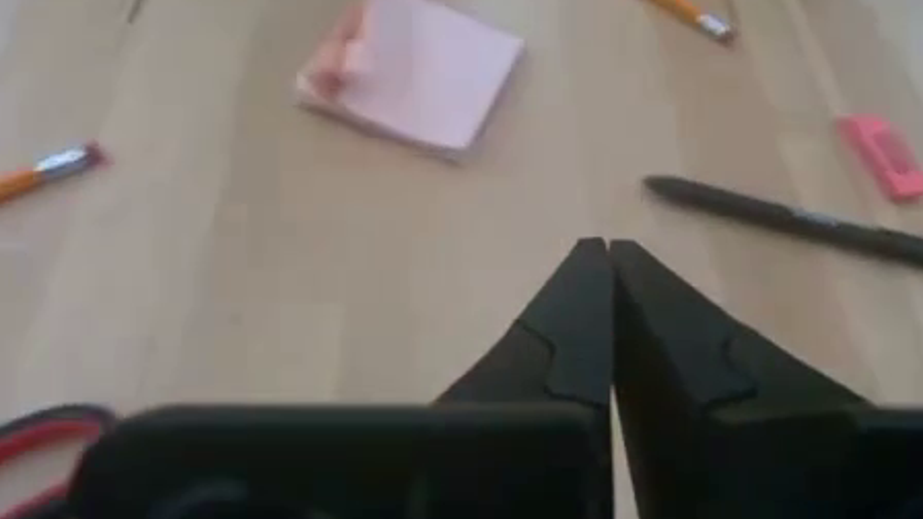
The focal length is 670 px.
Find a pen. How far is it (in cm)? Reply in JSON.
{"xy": [911, 250], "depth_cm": 27.5}
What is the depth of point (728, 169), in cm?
29.3
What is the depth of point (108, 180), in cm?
24.1
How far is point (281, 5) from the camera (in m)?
0.308
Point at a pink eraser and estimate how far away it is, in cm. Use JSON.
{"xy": [876, 141], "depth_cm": 31.3}
